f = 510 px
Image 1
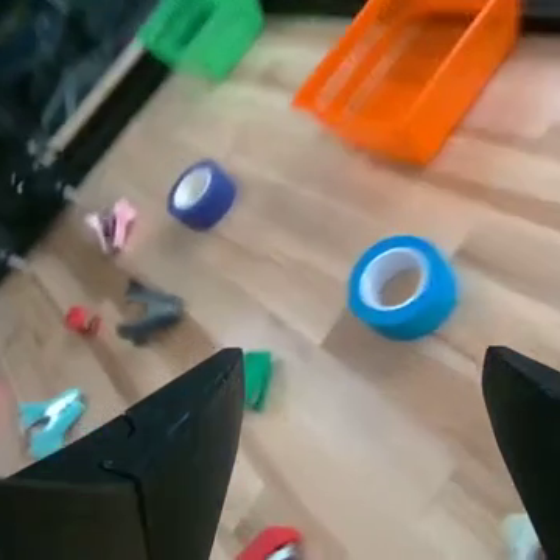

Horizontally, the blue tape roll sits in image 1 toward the right.
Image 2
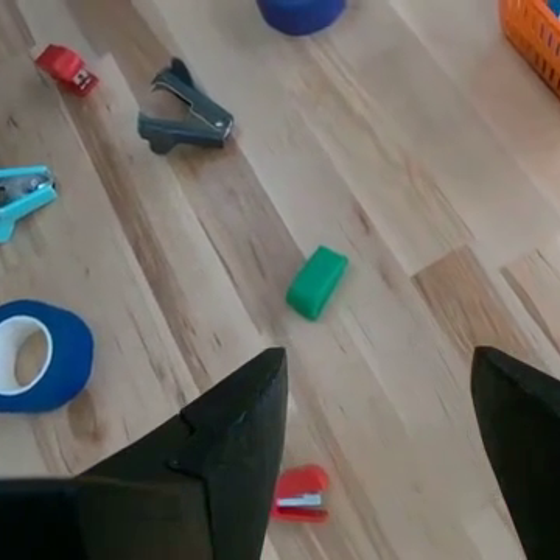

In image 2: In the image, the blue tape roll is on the left.
